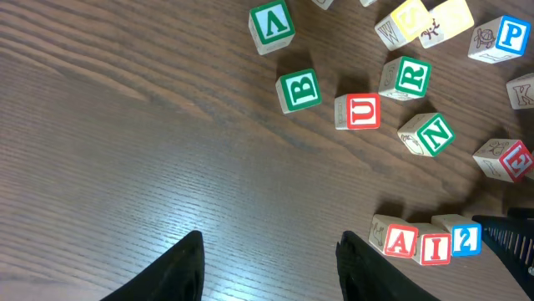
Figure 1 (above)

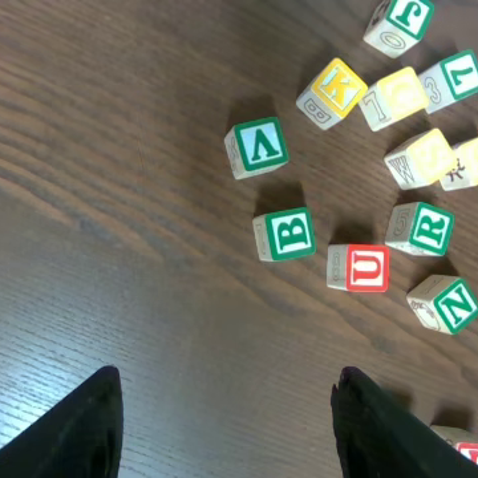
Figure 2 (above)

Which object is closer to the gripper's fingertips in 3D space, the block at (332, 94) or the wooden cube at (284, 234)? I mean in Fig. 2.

The wooden cube.

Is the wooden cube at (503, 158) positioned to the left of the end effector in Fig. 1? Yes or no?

No.

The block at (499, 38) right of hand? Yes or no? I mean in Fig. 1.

Yes.

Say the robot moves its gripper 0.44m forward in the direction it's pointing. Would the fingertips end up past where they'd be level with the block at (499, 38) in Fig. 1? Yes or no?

Yes.

